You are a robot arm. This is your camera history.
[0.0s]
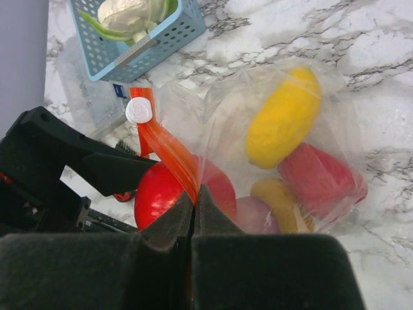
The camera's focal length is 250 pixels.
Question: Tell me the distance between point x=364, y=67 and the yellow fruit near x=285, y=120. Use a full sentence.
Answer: The distance from point x=364, y=67 to the yellow fruit near x=285, y=120 is 13.3 cm.

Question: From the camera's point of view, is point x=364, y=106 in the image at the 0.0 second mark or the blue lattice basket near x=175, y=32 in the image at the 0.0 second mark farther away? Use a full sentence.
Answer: From the camera's viewpoint, the farther of the blue lattice basket near x=175, y=32 in the image at the 0.0 second mark and point x=364, y=106 in the image at the 0.0 second mark is the blue lattice basket near x=175, y=32 in the image at the 0.0 second mark.

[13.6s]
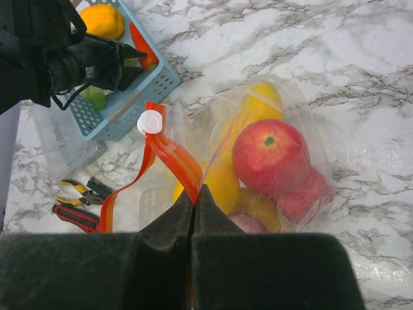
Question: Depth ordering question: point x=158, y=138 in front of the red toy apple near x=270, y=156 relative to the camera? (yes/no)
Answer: Yes.

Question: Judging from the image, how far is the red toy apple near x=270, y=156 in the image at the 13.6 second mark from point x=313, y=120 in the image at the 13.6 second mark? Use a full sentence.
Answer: Measured in 3D, the distance from the red toy apple near x=270, y=156 in the image at the 13.6 second mark to point x=313, y=120 in the image at the 13.6 second mark is 19.1 cm.

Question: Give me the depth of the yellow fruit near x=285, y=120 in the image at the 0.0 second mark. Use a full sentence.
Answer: From where the picture was taken, the yellow fruit near x=285, y=120 in the image at the 0.0 second mark is about 26.9 cm away.

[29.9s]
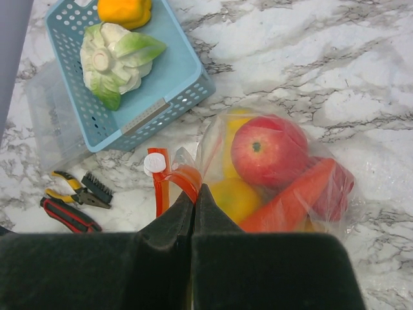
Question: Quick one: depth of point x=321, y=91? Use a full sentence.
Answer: Point x=321, y=91 sits 34.0 cm from the camera.

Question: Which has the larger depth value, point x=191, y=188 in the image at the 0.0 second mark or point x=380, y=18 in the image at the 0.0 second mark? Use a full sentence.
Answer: Of point x=191, y=188 in the image at the 0.0 second mark and point x=380, y=18 in the image at the 0.0 second mark, the one farther from the camera is point x=380, y=18 in the image at the 0.0 second mark.

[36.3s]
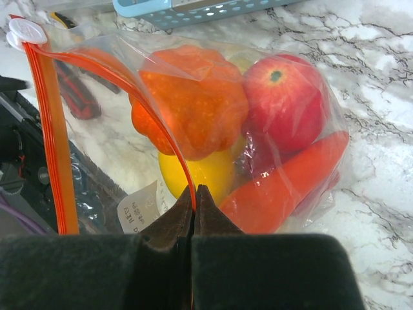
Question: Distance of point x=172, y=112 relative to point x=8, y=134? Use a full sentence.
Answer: The Euclidean distance from point x=8, y=134 to point x=172, y=112 measures 40.7 cm.

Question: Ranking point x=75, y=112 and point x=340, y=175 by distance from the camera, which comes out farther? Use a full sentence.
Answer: For point x=75, y=112 versus point x=340, y=175, the deeper object is point x=75, y=112.

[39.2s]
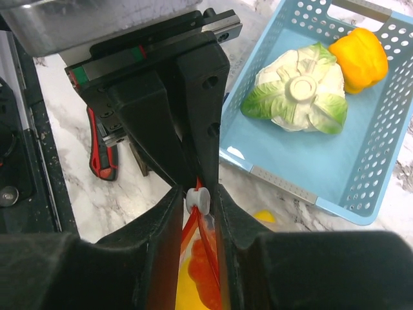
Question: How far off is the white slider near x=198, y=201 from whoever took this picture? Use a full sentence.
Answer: The white slider near x=198, y=201 appears at a camera distance of 14.9 cm.

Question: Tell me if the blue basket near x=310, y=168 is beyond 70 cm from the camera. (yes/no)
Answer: No.

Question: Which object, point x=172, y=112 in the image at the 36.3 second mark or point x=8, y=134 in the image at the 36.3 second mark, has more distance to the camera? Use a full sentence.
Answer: Of point x=172, y=112 in the image at the 36.3 second mark and point x=8, y=134 in the image at the 36.3 second mark, the one sitting further away is point x=8, y=134 in the image at the 36.3 second mark.

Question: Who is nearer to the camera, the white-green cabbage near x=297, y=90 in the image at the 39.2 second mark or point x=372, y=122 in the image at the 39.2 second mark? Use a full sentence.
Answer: Between the white-green cabbage near x=297, y=90 in the image at the 39.2 second mark and point x=372, y=122 in the image at the 39.2 second mark, the one closer to the camera is the white-green cabbage near x=297, y=90 in the image at the 39.2 second mark.

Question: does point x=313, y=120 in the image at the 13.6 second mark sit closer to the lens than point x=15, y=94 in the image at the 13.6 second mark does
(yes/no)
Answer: No.

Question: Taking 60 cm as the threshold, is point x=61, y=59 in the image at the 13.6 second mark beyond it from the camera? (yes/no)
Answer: No.

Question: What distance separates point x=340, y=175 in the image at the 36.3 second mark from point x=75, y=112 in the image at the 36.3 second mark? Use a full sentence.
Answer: The actual distance between point x=340, y=175 in the image at the 36.3 second mark and point x=75, y=112 in the image at the 36.3 second mark is close to 36.5 cm.

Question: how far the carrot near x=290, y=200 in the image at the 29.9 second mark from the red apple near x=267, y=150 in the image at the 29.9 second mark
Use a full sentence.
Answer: The real-world distance between the carrot near x=290, y=200 in the image at the 29.9 second mark and the red apple near x=267, y=150 in the image at the 29.9 second mark is approximately 5.3 cm.

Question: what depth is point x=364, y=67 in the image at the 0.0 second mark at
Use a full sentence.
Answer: The distance from the camera to point x=364, y=67 in the image at the 0.0 second mark is 30.5 cm.

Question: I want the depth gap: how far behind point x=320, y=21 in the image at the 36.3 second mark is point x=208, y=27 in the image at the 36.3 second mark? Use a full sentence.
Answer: Along the depth axis, point x=208, y=27 in the image at the 36.3 second mark lies beyond point x=320, y=21 in the image at the 36.3 second mark by 4.1 cm.

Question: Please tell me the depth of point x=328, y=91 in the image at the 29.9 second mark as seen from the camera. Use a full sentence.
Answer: The photo places point x=328, y=91 in the image at the 29.9 second mark at a depth of 33.7 cm.

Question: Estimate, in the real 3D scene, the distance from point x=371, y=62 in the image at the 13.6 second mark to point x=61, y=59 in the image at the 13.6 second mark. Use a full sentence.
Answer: The real-world distance between point x=371, y=62 in the image at the 13.6 second mark and point x=61, y=59 in the image at the 13.6 second mark is approximately 43.3 cm.

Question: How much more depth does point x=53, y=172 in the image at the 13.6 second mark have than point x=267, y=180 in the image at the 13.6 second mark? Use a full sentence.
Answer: The extra depth of point x=53, y=172 in the image at the 13.6 second mark over point x=267, y=180 in the image at the 13.6 second mark is 30.1 cm.

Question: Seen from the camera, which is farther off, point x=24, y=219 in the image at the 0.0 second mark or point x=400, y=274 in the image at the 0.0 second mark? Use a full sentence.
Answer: Depth comparison of point x=24, y=219 in the image at the 0.0 second mark and point x=400, y=274 in the image at the 0.0 second mark: the farther is point x=400, y=274 in the image at the 0.0 second mark.

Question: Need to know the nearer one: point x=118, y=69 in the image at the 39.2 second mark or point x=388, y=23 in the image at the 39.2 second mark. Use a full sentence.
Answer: Depth-wise, of point x=118, y=69 in the image at the 39.2 second mark and point x=388, y=23 in the image at the 39.2 second mark, the nearer is point x=118, y=69 in the image at the 39.2 second mark.

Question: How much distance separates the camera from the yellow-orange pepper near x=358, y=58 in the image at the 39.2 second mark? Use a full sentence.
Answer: The camera sees the yellow-orange pepper near x=358, y=58 in the image at the 39.2 second mark at a depth of 34.7 cm.

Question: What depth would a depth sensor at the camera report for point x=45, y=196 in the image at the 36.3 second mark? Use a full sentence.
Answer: The z-distance from the camera to point x=45, y=196 in the image at the 36.3 second mark is 43.2 cm.

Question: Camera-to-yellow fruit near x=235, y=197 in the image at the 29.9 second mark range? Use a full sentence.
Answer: The camera sees the yellow fruit near x=235, y=197 in the image at the 29.9 second mark at a depth of 25.8 cm.

